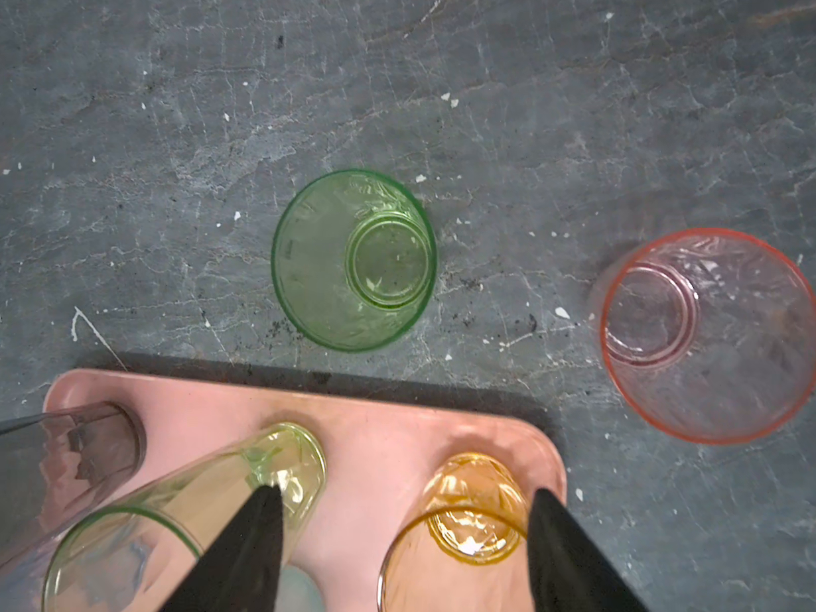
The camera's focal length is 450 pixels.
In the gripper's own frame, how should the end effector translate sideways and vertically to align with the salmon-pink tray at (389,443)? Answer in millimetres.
Aligning the claw with the salmon-pink tray at (389,443) in gripper coordinates takes 6 millimetres to the left and 154 millimetres down.
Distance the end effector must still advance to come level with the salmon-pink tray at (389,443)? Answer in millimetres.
The fingertips would come level with the salmon-pink tray after a forward move of 151 millimetres.
